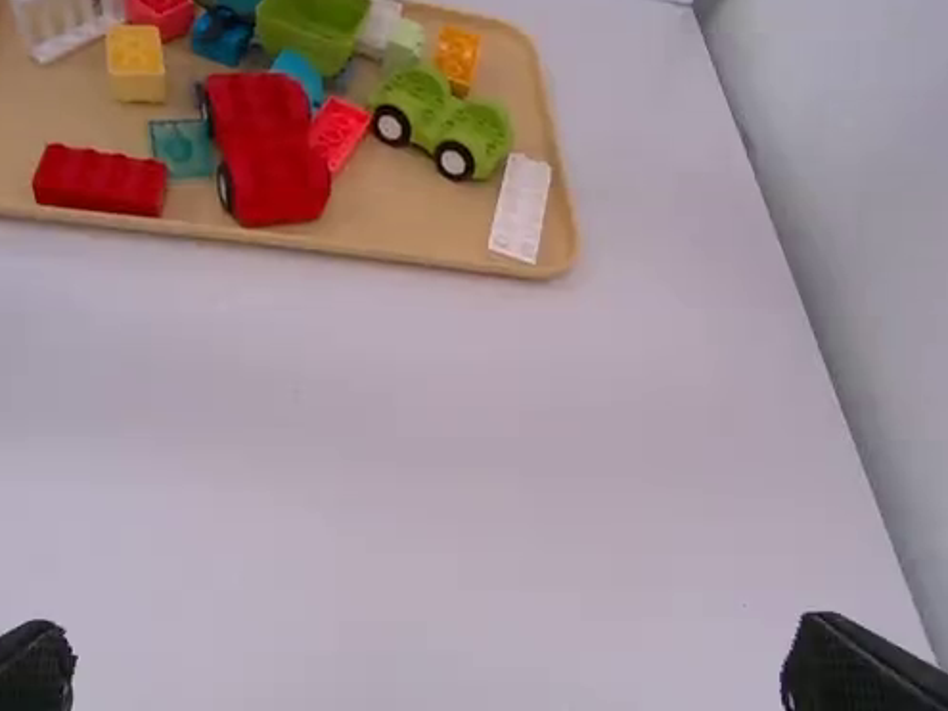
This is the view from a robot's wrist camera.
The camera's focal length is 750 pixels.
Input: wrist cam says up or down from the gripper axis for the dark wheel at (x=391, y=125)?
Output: up
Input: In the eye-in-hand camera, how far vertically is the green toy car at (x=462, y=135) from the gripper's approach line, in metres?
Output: up: 0.006 m
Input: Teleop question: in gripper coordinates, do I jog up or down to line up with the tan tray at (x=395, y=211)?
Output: down
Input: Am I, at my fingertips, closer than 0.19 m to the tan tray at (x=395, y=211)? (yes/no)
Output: no
